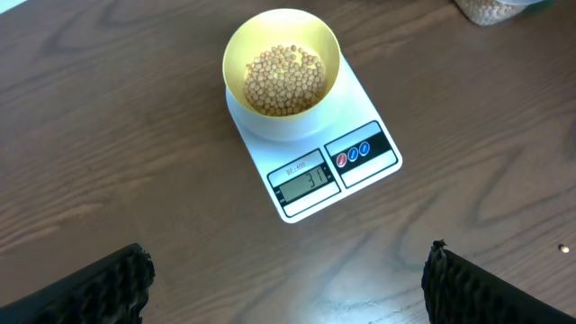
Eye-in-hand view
**Question:** Does the end effector need a leftward or rightward shift to align with the white kitchen scale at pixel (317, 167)?
**Answer:** right

**Question:** Aligning with the small pale yellow-green bowl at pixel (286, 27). Lateral correction? Vertical correction?
**Answer:** 0.4 centimeters left, then 6.5 centimeters up

**Question:** how much further forward from the fingertips to the small pale yellow-green bowl
**Answer:** approximately 26.8 centimeters

**Question:** Forward gap along the gripper's pointing direction between gripper tips and the white kitchen scale?
**Answer:** approximately 22.2 centimeters

